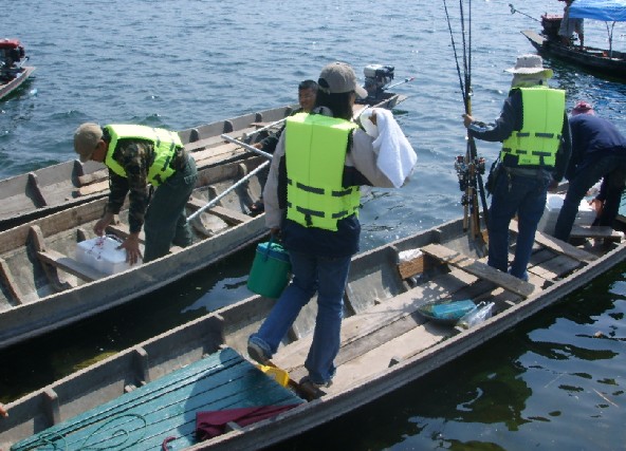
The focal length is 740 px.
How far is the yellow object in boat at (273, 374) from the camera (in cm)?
633.6
